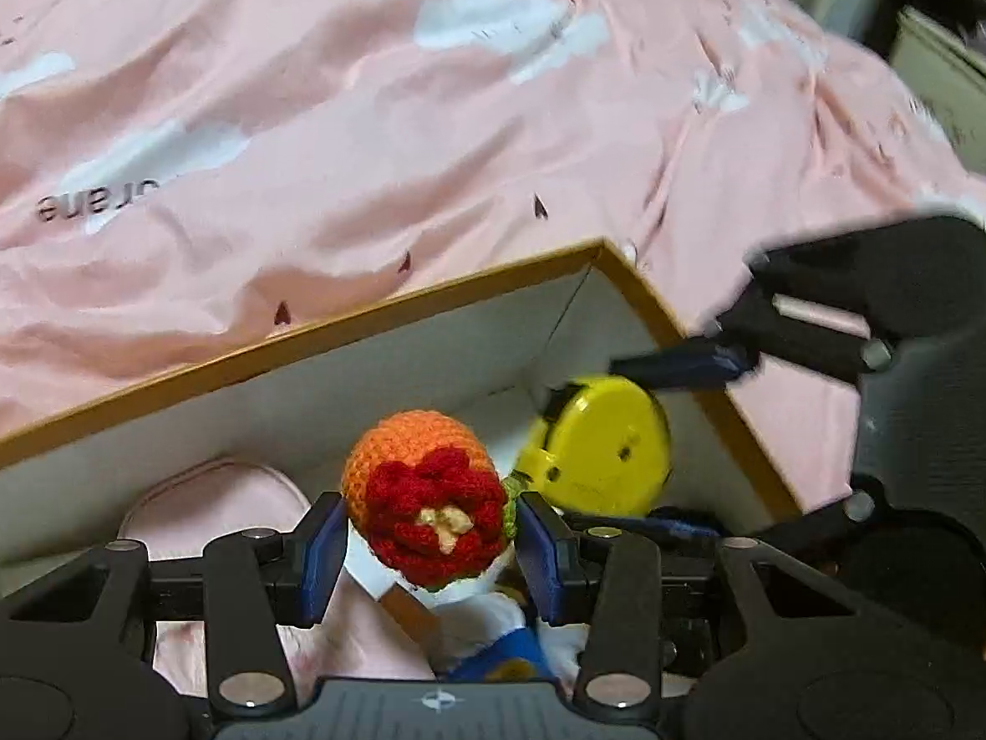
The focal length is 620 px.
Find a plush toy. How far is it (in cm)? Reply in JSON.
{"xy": [423, 488], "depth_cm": 13.2}
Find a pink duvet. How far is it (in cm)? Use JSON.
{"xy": [79, 171], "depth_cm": 34.5}
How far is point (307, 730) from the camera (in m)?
0.054
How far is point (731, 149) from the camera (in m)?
0.436
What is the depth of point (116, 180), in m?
0.345
